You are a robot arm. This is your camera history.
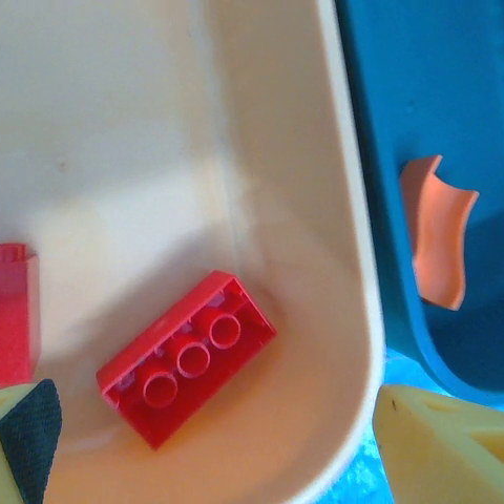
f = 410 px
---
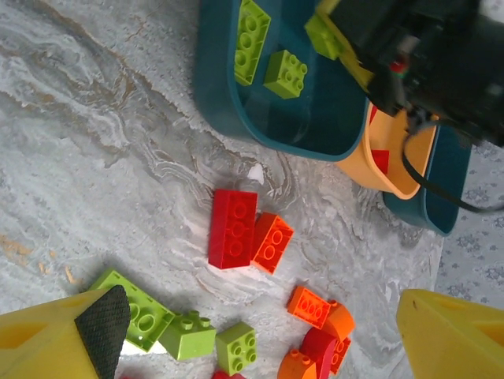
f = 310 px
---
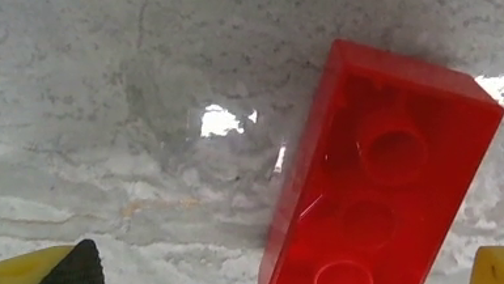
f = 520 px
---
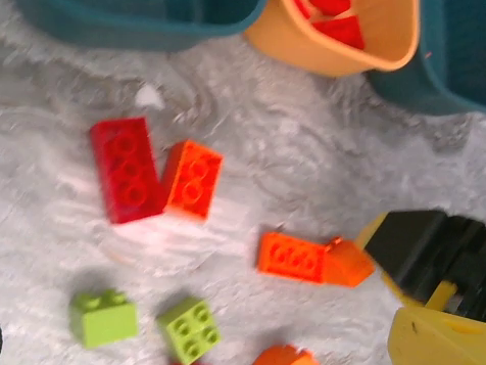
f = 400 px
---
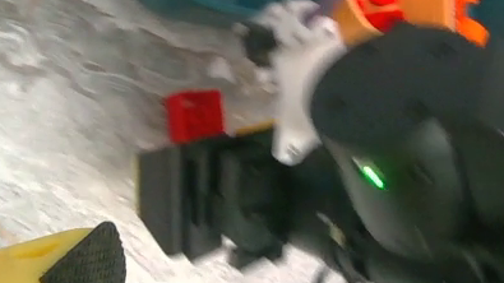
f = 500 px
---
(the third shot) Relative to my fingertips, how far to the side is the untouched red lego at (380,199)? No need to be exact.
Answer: Right by 2 cm.
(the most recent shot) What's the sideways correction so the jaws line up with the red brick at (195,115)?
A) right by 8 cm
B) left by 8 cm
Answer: B
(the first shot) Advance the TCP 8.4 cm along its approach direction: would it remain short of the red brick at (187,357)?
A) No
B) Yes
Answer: A
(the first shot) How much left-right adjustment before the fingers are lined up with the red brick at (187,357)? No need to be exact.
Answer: Left by 1 cm.
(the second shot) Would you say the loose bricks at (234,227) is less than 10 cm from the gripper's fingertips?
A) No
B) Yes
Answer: A
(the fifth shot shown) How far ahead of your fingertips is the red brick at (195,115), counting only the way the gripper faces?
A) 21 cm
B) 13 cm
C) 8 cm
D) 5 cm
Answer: A
